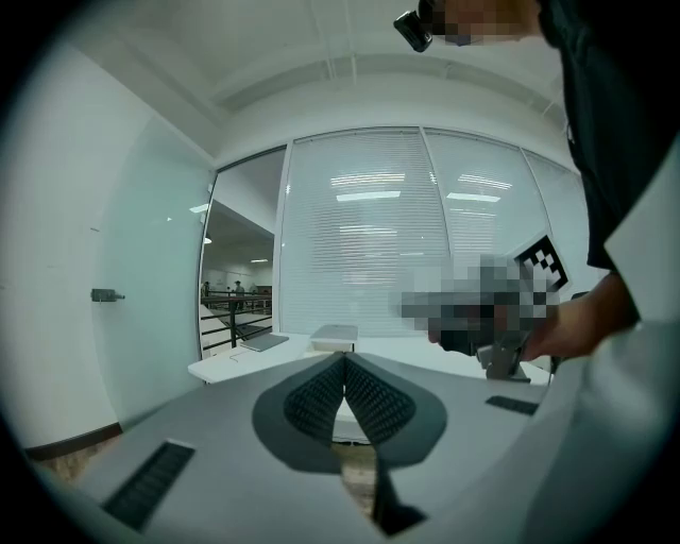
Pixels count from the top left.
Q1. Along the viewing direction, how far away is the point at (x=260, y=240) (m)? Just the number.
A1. 3.511

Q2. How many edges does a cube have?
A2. 12 edges

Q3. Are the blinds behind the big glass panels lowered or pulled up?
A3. Lowered

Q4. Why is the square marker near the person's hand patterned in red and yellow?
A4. The marker is actually patterned in black and white, not red and yellow.

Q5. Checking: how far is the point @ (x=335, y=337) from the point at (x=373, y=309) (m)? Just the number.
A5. 0.334

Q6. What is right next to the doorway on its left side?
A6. A frosted glass panel with a handle

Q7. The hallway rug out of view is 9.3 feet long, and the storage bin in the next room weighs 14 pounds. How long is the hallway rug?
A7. 9.3 feet

